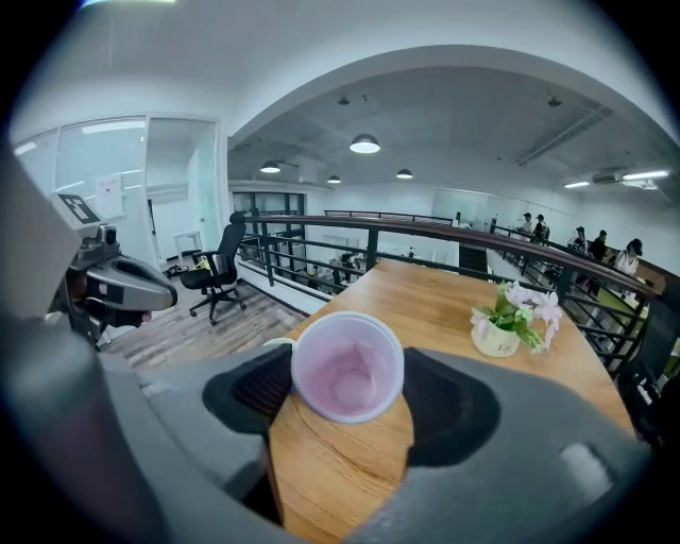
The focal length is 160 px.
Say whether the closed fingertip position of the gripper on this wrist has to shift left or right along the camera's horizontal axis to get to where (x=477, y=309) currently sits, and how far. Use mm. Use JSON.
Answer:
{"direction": "right", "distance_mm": 308}

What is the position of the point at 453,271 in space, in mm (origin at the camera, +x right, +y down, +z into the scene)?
(644, 21, 842)

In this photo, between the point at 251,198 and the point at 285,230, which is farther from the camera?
the point at 285,230

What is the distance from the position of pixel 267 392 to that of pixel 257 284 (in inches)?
93.20

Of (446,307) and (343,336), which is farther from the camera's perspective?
(446,307)

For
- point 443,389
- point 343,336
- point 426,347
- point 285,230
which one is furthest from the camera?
point 285,230

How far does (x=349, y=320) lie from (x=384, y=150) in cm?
629.7

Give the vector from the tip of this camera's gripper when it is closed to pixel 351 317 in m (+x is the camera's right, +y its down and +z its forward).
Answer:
(0.012, -0.020, -0.001)

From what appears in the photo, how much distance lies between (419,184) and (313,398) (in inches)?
247.11

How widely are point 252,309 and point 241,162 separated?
452.3 centimetres

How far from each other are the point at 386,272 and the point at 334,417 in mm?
721

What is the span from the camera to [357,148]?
240.3 cm

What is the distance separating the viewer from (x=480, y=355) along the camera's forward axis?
28.9 centimetres

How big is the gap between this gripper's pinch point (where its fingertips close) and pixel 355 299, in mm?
435

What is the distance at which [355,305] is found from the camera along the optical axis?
50.0cm

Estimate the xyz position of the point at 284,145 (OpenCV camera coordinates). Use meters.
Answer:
(-1.872, -3.862, 4.161)

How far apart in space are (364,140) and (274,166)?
267.1cm

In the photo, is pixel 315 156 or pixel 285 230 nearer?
pixel 315 156

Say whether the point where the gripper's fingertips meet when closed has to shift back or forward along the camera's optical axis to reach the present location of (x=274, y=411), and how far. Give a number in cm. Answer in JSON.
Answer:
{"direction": "back", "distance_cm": 4.4}

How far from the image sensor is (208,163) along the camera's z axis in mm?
1677

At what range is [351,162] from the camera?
5.525m

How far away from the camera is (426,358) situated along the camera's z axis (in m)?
0.068

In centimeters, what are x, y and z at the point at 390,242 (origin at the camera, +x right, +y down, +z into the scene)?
(162.0, -87.3, 542.9)

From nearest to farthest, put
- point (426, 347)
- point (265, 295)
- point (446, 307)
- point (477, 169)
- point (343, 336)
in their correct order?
point (343, 336) → point (426, 347) → point (446, 307) → point (265, 295) → point (477, 169)

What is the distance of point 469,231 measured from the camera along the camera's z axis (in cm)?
75.1

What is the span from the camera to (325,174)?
5.854 meters

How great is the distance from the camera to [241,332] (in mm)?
1341
